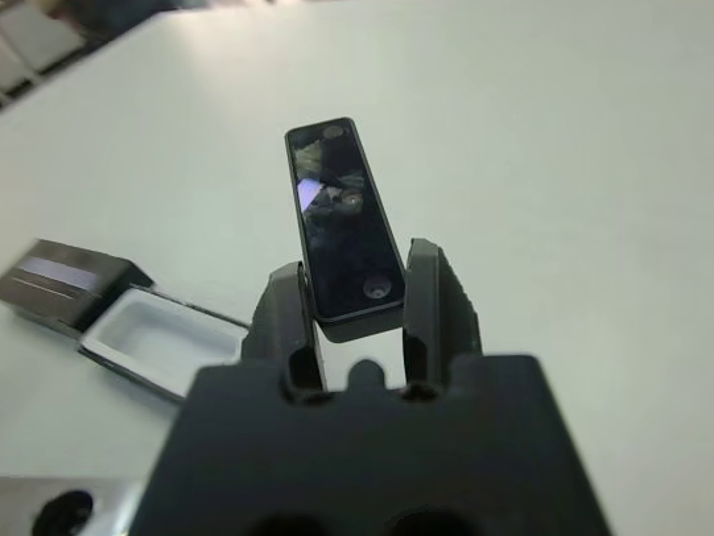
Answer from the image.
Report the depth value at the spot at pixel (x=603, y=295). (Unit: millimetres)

Estimated at 190 millimetres.

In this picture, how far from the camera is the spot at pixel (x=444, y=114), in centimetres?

Depth: 33.5 centimetres.

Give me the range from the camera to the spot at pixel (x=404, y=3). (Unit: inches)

Looks like 20.8 inches.

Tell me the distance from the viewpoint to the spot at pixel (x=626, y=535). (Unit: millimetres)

I'd say 128 millimetres.

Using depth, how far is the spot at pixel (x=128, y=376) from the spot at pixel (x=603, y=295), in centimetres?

I'd say 24.8 centimetres.

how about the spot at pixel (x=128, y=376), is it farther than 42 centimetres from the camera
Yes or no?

no

